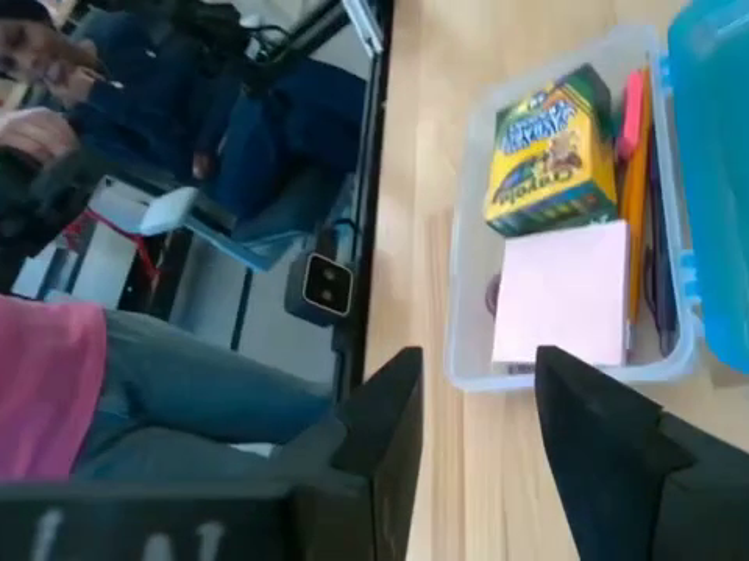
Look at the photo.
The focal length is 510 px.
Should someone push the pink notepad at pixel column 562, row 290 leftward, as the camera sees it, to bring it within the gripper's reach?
yes
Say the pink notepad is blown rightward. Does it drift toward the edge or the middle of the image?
the edge
